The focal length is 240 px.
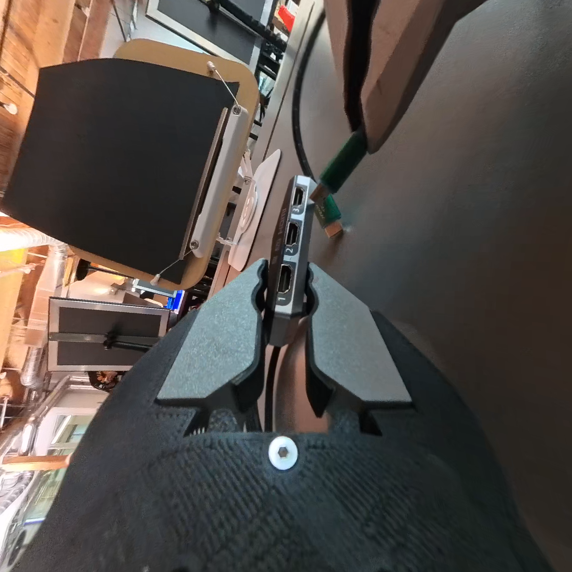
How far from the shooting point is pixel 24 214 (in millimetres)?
421

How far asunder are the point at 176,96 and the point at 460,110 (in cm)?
37.0

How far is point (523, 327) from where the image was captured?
83 mm

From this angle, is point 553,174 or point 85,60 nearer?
point 553,174

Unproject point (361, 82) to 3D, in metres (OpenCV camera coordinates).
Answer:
(0.033, -0.089, 0.105)

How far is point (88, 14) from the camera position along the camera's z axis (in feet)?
13.994

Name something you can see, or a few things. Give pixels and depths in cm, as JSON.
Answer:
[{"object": "dark table", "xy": [464, 278], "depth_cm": 10.5}, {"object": "green plug", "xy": [339, 167], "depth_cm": 11.9}, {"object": "switch", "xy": [289, 269], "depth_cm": 11.6}]

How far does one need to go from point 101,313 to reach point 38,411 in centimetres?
656.6

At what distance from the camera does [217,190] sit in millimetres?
331

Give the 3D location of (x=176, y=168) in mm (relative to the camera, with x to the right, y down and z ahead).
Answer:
(-156, -167, 341)

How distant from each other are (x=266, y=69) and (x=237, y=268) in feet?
3.380

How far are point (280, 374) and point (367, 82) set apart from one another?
0.209m

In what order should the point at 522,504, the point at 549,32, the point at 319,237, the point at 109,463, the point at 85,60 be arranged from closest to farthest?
the point at 109,463
the point at 522,504
the point at 549,32
the point at 319,237
the point at 85,60

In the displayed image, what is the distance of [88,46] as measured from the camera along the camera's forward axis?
14.860 feet

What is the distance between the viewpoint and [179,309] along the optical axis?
2310 millimetres

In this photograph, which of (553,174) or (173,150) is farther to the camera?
(173,150)

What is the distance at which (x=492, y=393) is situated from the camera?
0.283ft

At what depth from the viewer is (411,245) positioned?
0.434 ft
